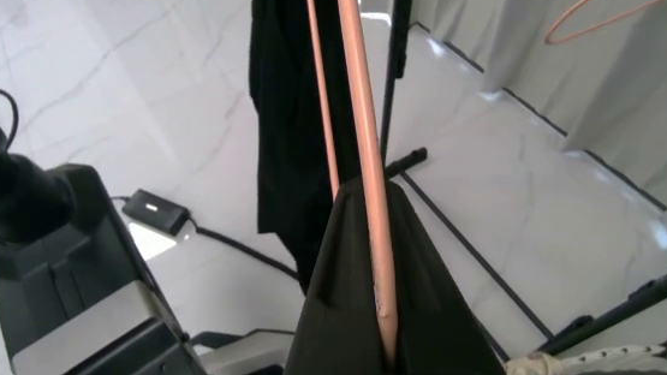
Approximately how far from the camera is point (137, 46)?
71.28 inches

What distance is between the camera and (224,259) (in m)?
1.211

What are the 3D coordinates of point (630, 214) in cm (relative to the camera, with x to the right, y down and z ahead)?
(97.4, 8.9, 125.6)

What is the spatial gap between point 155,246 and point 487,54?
1.361m

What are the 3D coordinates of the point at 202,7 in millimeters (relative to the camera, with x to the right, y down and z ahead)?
(-657, -901, 1971)

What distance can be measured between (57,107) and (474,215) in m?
1.690

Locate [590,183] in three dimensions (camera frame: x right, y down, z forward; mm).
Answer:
(890, -14, 1331)

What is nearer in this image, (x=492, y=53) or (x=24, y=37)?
(x=492, y=53)

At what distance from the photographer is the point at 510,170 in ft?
4.515

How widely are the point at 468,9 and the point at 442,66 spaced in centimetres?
23.9

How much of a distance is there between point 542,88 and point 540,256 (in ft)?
2.157

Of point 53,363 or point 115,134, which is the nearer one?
point 53,363

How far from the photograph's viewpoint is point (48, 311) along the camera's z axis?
41.0cm

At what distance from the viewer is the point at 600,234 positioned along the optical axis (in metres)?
1.223

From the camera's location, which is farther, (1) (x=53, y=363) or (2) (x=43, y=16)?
(2) (x=43, y=16)

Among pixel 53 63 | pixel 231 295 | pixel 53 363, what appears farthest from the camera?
pixel 53 63

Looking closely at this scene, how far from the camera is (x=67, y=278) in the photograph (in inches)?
16.90

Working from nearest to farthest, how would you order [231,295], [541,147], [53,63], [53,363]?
[53,363] < [231,295] < [541,147] < [53,63]

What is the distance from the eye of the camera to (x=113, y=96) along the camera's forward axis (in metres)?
1.627

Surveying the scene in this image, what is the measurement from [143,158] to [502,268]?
4.257ft

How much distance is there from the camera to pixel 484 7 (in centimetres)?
149.3

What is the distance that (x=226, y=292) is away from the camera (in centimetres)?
114.9

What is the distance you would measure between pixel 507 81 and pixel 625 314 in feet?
3.625
